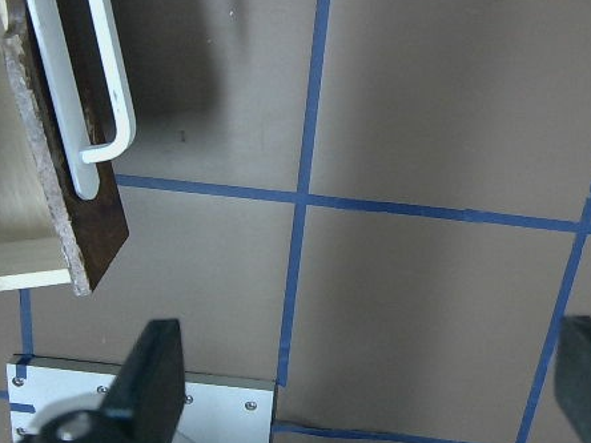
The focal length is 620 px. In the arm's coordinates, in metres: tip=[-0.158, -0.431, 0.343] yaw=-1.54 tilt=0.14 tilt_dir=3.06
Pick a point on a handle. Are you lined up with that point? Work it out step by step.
Handle: pixel (83, 156)
Spot straight below the gripper: (353, 83)
Offset right in the picture: about -0.145 m
Offset up in the picture: about -0.006 m
Picture right, in the arm's axes = (cos(yaw), sin(yaw)) = (cos(-1.54), sin(-1.54)) = (0.031, -1.000)
Picture up, in the arm's axes = (-sin(yaw), cos(yaw)) = (1.000, 0.031)
Move = offset right * picture right + offset up * picture up = -0.145 * (0.031, -1.000) + (-0.006) * (1.000, 0.031) = (-0.010, 0.145) m
Target = tip + move = (-0.158, -0.431) + (-0.010, 0.145) = (-0.168, -0.286) m
Length of the move = sqrt((-0.010)^2 + 0.145^2) = 0.145 m
Lined up (within 0.02 m)? 0.145 >= 0.02, so no
